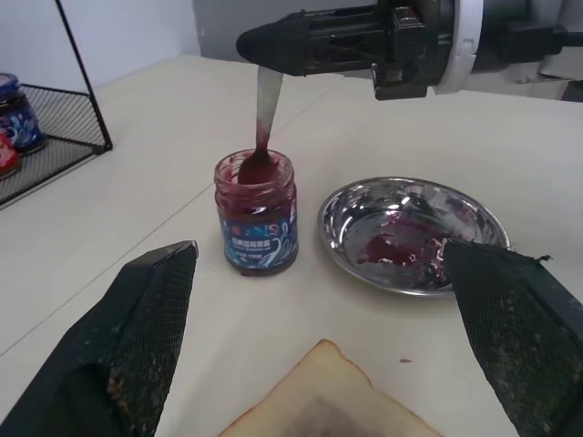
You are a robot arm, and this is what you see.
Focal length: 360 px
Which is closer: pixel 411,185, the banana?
not visible
